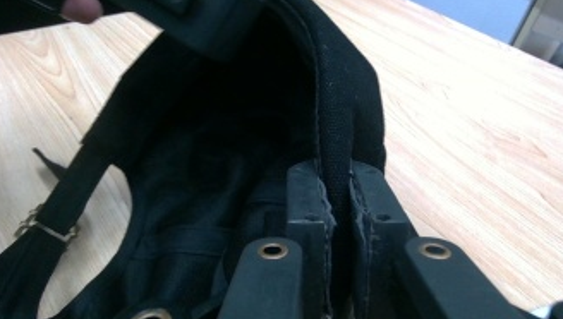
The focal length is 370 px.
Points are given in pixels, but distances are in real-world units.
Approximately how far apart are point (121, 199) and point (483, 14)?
1425 millimetres

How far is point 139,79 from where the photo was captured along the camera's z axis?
0.189m

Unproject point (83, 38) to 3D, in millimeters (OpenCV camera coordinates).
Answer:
(-199, -122, 386)

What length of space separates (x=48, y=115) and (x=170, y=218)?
0.533 ft

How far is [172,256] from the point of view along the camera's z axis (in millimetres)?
185

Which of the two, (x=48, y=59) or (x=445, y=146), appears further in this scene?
(x=48, y=59)

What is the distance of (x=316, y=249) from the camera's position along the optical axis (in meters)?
0.076

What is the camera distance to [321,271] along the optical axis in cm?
7.6

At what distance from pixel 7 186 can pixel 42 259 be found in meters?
0.080

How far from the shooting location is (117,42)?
386mm

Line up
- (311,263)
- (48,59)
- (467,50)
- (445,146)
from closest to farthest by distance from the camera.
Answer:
(311,263) < (445,146) < (48,59) < (467,50)

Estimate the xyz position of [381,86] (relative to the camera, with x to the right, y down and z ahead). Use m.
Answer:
(0.099, -0.071, 0.363)

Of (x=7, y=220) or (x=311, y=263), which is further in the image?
(x=7, y=220)

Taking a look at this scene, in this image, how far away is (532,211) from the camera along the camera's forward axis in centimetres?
25.3

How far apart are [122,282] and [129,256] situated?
1.7 centimetres

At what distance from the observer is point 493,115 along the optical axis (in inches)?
13.35

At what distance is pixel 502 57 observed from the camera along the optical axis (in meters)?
0.434

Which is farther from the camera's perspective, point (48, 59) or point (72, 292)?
point (48, 59)

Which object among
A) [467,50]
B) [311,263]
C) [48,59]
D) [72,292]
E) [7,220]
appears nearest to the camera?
[311,263]

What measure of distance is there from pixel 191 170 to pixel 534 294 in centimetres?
20.9

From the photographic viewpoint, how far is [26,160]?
0.844 feet

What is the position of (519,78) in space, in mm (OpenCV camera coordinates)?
(262, -90, 399)

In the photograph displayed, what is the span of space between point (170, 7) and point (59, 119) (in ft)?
0.826
